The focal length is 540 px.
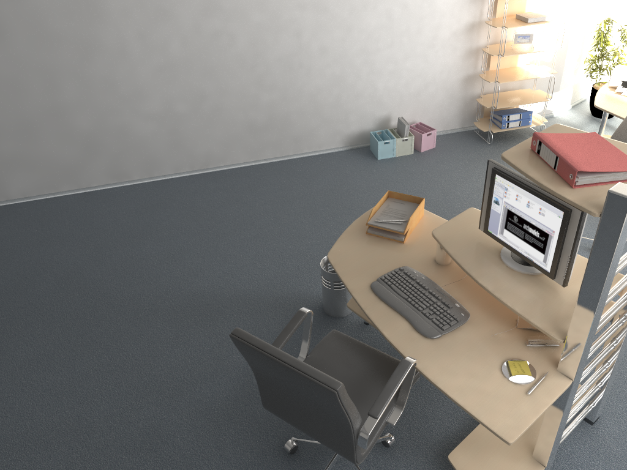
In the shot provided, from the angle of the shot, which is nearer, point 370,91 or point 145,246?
point 145,246

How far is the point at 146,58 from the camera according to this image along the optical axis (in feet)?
15.3

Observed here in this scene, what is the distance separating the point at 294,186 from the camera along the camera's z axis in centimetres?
499

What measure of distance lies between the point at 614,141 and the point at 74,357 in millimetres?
3180

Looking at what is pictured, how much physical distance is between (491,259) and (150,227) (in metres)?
3.01

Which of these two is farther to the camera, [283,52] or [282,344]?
[283,52]

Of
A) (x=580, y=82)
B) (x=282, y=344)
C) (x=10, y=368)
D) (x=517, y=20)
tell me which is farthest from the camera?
(x=580, y=82)

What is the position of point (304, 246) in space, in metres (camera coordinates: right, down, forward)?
(-0.07, 0.09, 4.21)

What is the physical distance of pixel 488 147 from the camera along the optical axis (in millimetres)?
5391

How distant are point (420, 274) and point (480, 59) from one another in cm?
348

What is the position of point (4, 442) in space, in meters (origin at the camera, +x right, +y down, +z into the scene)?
(-1.66, 1.12, 2.92)

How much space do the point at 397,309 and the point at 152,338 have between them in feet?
5.79

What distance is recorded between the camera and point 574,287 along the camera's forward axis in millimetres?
2329

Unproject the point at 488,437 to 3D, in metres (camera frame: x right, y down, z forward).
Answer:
(0.84, 0.97, 2.61)

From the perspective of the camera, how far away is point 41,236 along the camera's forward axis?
457 cm

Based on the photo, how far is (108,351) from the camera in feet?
11.2

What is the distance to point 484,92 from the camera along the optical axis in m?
5.56

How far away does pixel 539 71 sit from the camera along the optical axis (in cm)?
526

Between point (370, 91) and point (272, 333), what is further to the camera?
point (370, 91)

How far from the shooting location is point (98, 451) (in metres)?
2.84

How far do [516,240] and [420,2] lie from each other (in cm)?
328

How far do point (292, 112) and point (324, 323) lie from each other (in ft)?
8.07

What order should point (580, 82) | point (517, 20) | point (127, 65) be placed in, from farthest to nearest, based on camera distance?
1. point (580, 82)
2. point (517, 20)
3. point (127, 65)
